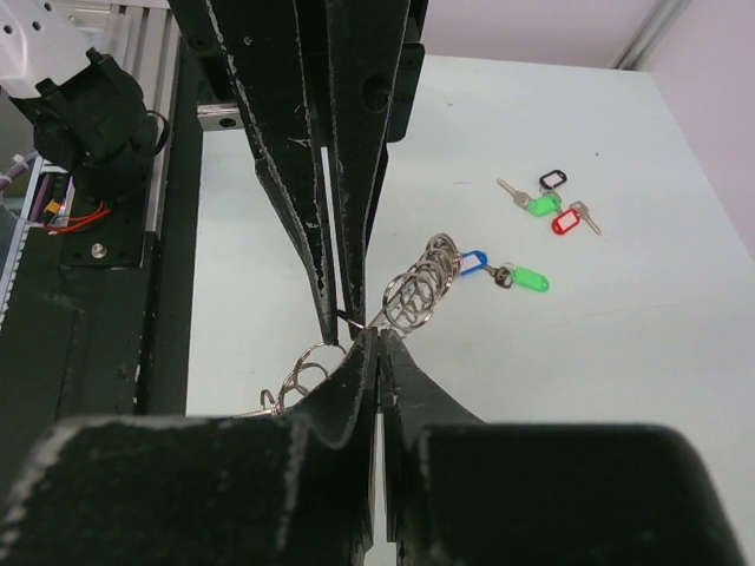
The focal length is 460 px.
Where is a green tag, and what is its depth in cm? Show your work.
Position in the image: (530, 282)
Endpoints: (512, 273), (549, 287)
Span in the image = sqrt((549 - 512)^2 + (287 - 273)^2) = 40 px
Physical span ≈ 4.6 cm
Distance = focal length * physical span / span in the image = 460 * 4.6 / 40 = 52.9 cm
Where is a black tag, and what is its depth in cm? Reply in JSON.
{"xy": [553, 179], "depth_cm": 61.0}
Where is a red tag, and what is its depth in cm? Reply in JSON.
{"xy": [569, 219], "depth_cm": 58.0}
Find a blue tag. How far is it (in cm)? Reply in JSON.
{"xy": [472, 261], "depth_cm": 52.4}
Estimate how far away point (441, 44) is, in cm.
73.4
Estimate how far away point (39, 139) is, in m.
0.38
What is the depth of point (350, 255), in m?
0.15
